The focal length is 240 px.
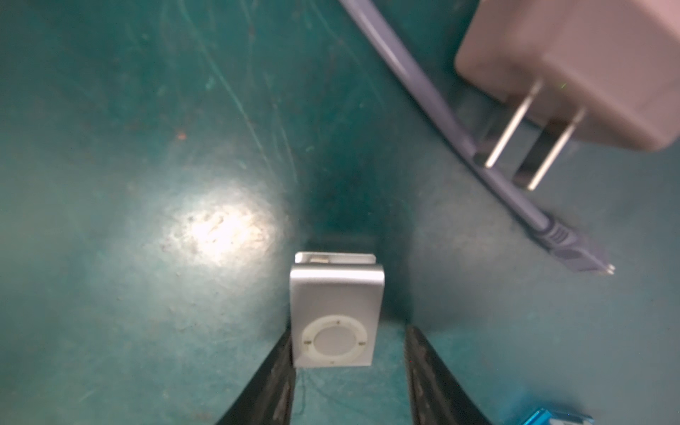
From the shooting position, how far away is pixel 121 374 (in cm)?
9.6

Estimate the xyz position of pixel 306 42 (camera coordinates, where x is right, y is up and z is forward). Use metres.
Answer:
(-0.010, 0.037, 0.057)

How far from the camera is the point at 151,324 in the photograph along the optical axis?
0.087m

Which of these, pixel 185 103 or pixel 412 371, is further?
pixel 412 371

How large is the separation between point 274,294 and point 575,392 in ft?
0.501

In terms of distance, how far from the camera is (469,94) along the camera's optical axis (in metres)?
0.063

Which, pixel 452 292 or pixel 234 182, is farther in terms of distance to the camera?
pixel 452 292

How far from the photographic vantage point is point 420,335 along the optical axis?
8.7 cm

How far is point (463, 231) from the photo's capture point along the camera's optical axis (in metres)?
0.079

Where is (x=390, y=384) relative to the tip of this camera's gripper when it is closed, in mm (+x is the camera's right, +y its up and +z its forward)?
(18, -24, 12)

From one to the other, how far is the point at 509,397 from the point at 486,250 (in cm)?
8.6

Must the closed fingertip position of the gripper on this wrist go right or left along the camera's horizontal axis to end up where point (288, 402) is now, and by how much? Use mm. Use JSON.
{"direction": "left", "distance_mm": 22}

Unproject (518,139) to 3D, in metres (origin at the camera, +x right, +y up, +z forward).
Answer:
(0.049, 0.018, 0.069)

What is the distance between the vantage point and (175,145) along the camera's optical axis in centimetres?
6.4

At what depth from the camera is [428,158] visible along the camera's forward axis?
0.228ft

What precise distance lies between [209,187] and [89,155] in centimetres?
3.1

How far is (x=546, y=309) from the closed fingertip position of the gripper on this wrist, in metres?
0.079

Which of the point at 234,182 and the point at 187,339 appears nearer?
the point at 234,182

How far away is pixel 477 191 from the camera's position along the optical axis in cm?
7.4

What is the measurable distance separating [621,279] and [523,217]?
0.057 meters

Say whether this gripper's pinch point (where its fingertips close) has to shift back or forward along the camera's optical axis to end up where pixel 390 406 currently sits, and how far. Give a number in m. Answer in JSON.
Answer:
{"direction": "forward", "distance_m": 0.019}

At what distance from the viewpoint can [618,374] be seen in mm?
114

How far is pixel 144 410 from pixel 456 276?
144mm

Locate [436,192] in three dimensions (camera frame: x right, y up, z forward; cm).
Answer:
(2.7, 0.4, 7.4)

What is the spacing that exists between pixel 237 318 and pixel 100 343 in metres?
0.053
